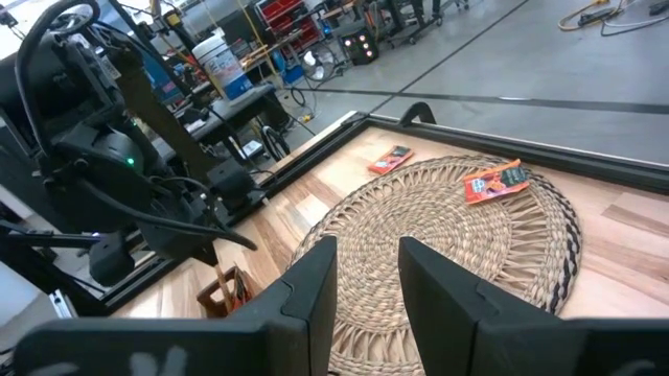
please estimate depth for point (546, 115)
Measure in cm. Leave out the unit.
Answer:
217.2
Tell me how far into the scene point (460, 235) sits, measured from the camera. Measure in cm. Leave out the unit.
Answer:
40.9
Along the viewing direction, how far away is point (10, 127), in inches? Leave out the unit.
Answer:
10.5
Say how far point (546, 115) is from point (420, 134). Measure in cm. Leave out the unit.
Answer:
195.3
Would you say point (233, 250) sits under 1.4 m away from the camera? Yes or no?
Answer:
Yes.
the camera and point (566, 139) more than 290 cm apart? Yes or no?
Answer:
No.
